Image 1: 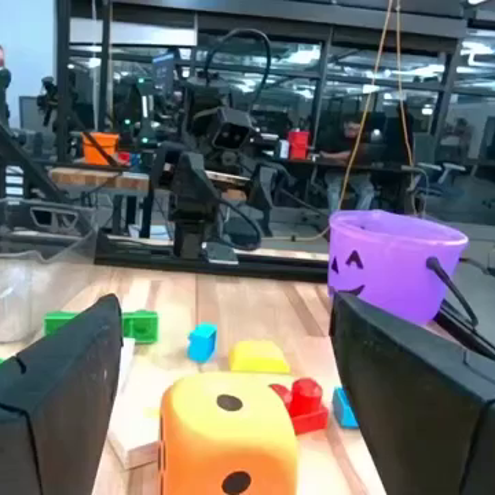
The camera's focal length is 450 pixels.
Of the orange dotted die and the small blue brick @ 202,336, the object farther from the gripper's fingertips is the small blue brick.
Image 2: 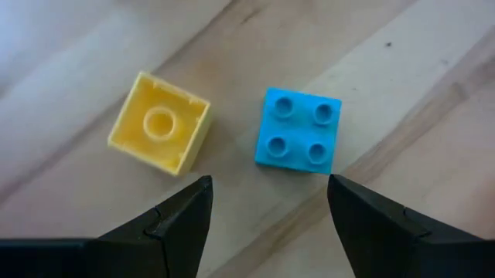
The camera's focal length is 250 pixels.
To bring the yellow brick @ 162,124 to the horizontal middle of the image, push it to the right.
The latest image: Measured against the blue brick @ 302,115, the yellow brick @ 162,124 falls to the left in the image.
